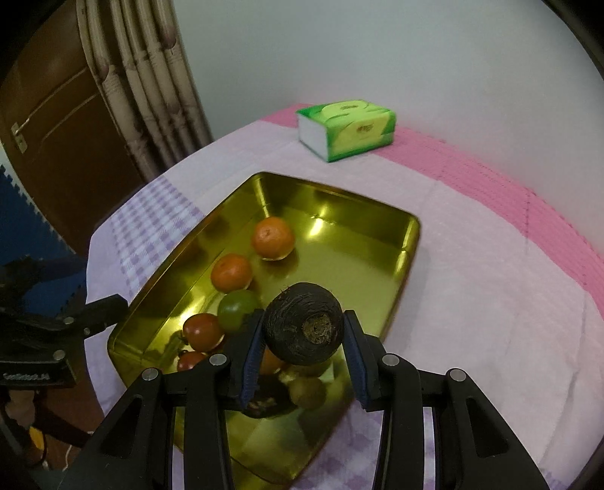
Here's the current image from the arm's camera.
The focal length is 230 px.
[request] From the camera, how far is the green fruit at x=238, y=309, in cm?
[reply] Maybe 16.2cm.
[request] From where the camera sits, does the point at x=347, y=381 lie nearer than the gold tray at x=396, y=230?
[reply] yes
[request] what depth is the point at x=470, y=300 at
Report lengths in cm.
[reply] It's 17.3cm away.
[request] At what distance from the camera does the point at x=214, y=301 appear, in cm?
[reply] Roughly 20.2cm.
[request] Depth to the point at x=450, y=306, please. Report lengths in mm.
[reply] 174mm from the camera.
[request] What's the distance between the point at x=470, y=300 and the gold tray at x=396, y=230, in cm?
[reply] Close to 9.9cm.
